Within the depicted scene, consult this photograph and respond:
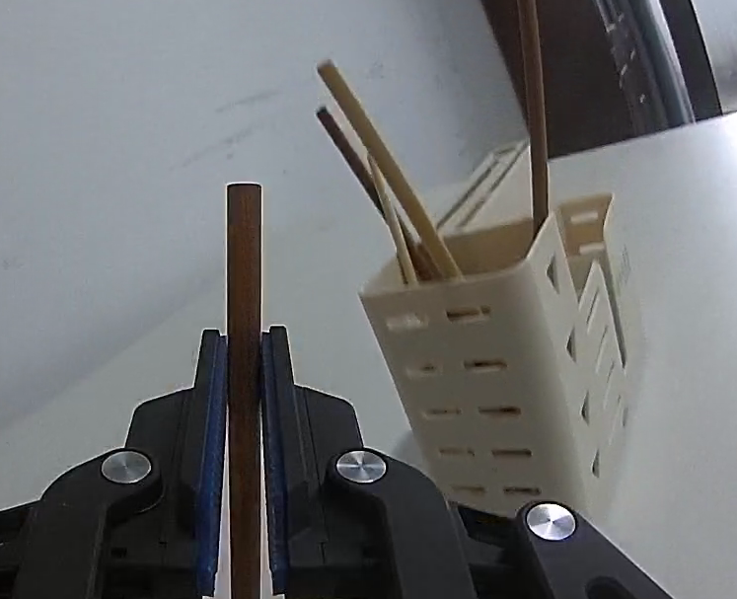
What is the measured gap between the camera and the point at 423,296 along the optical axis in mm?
223

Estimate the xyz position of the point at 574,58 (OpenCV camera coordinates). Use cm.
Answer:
(78.9, -84.0, 201.9)

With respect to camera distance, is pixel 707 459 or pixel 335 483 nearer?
pixel 335 483

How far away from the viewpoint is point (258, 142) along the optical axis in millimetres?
1182

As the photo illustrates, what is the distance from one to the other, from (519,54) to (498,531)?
7.595ft

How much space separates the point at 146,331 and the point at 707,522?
894 mm

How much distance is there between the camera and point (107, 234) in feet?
3.00

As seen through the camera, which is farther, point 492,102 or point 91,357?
point 492,102

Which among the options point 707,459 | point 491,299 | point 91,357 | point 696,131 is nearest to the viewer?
point 491,299

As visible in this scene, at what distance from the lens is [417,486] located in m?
0.08

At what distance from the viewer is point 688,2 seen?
2463 millimetres

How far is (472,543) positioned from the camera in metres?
0.07

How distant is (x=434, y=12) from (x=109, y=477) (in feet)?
6.48

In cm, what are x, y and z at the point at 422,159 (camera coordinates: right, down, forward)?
(15.5, -38.1, 164.6)

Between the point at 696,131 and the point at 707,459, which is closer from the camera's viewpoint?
the point at 707,459

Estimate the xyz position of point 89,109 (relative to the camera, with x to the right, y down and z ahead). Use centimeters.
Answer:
(-45.6, -30.9, 88.8)

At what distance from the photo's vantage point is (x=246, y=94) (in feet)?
3.81

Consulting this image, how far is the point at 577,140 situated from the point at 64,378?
1981 millimetres

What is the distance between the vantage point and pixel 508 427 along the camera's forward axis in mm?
233

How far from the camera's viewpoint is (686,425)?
0.33 m

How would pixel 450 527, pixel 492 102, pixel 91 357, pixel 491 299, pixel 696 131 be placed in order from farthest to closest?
1. pixel 492 102
2. pixel 91 357
3. pixel 696 131
4. pixel 491 299
5. pixel 450 527

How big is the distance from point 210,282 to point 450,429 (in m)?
0.89

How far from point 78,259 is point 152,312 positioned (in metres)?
0.16
